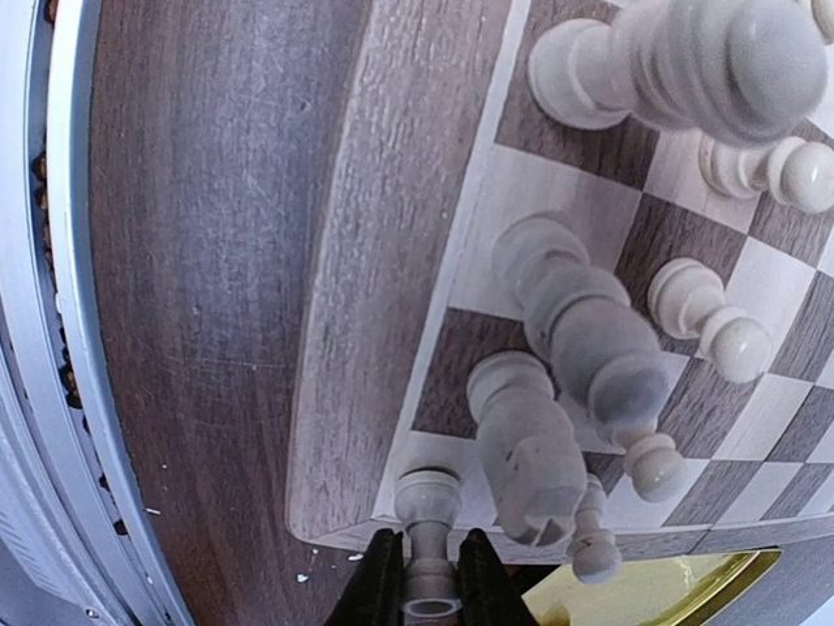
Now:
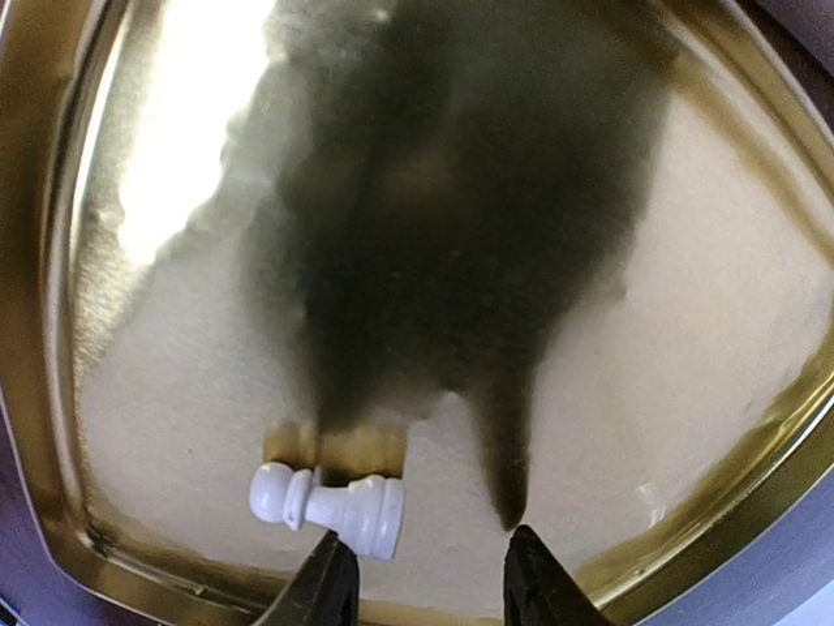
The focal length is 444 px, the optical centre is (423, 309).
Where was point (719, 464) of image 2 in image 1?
[691, 592]
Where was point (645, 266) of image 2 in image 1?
[660, 566]
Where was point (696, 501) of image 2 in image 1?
[683, 602]
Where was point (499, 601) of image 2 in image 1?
out of view
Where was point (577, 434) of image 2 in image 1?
[636, 598]
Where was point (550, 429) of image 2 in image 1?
[628, 599]
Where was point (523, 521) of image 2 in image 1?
on the gripper
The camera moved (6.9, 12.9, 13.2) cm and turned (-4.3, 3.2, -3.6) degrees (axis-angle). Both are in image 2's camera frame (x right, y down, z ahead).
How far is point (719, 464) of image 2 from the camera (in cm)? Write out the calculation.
Same point in image 1: (691, 592)
Lens distortion: too large to triangulate
Depth by eye ≈ 8.8 cm
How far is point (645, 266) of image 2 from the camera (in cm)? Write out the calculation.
Same point in image 1: (660, 566)
Lens distortion: too large to triangulate
Depth by eye ≈ 5.9 cm
